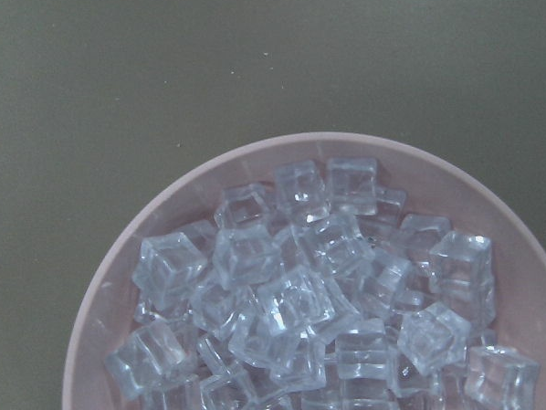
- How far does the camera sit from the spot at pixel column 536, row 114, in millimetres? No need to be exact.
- 276 mm
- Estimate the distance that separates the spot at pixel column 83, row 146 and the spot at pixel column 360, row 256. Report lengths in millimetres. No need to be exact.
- 185 mm
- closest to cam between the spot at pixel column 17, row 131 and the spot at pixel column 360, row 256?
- The spot at pixel column 360, row 256
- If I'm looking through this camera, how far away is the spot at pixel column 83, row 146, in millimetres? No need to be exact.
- 268 mm
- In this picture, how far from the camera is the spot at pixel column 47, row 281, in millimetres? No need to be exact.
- 258 mm
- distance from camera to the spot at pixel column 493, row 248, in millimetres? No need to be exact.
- 188 mm
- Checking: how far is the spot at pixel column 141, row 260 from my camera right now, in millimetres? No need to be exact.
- 177 mm
